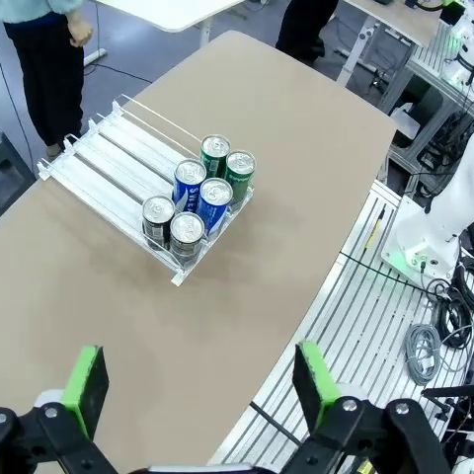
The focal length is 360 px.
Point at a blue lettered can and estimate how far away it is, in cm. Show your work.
Position in the image: (215, 192)
Endpoints: (199, 202), (225, 212)
Size in the image = √((225 − 199)² + (212 − 202)²) = 28 px
Actual size ≈ 4.5 cm
Depth = focal length × actual size ÷ size in the image = 360 × 4.5 ÷ 28 = 57.9 cm
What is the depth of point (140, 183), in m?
0.709
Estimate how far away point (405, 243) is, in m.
0.844
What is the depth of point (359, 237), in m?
0.871
